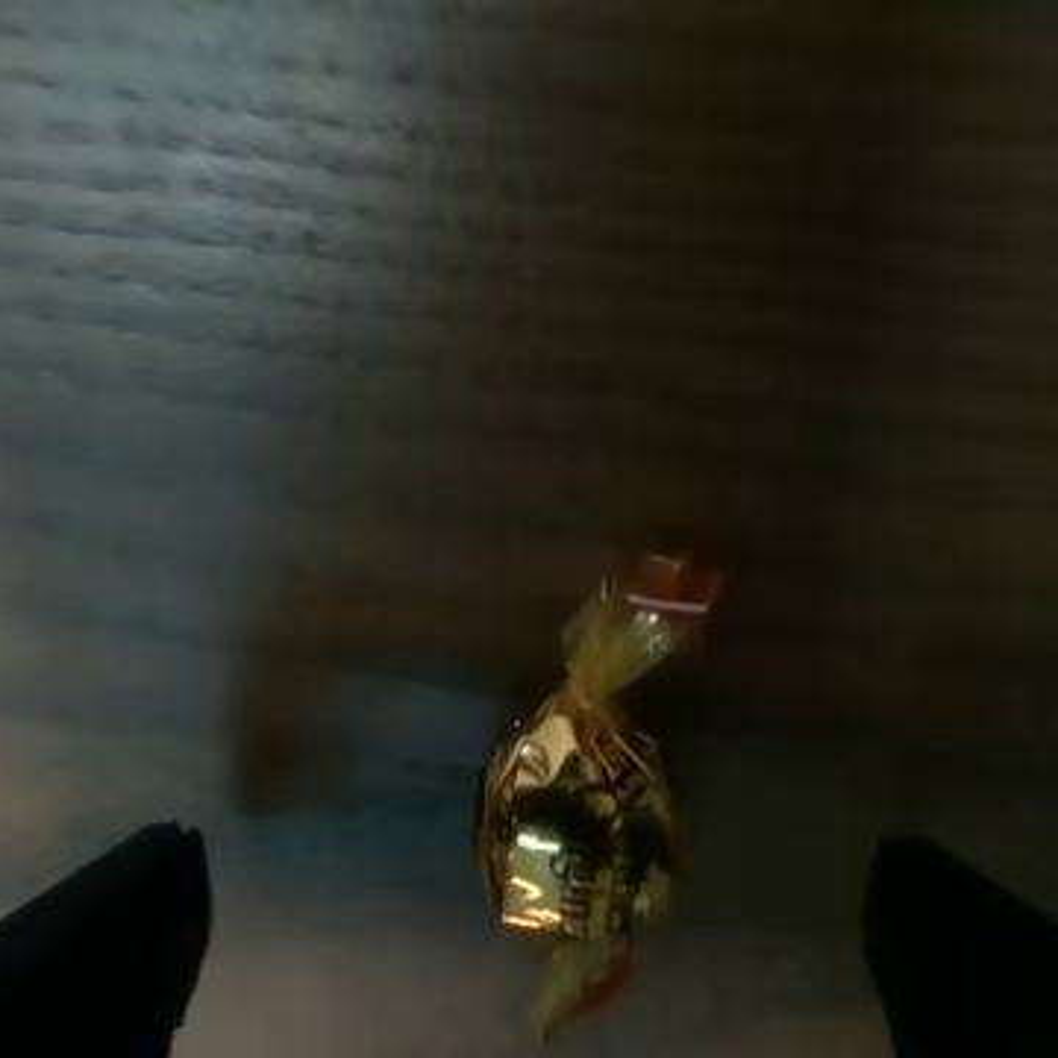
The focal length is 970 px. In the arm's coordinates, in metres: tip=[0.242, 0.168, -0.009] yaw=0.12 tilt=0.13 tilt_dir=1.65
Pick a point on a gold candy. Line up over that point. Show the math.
Gold candy: pixel (577, 818)
Spot straight below the gripper: (550, 833)
Offset right in the picture ≈ 0.003 m
Offset up in the picture ≈ 0.006 m
Picture right, in the arm's axes = (cos(yaw), sin(yaw)) = (cos(0.12), sin(0.12)) = (0.993, 0.120)
Picture up, in the arm's axes = (-sin(yaw), cos(yaw)) = (-0.120, 0.993)
Move = offset right · picture right + offset up · picture up = 0.003 · (0.993, 0.120) + 0.006 · (-0.120, 0.993) = (0.002, 0.006) m
Goal = tip + move = (0.242, 0.168) + (0.002, 0.006) = (0.244, 0.174) m
Length of the move = √(0.002² + 0.006²) = 0.006 m
Lined up already (within 0.02 m)? 0.006 < 0.02, so yes
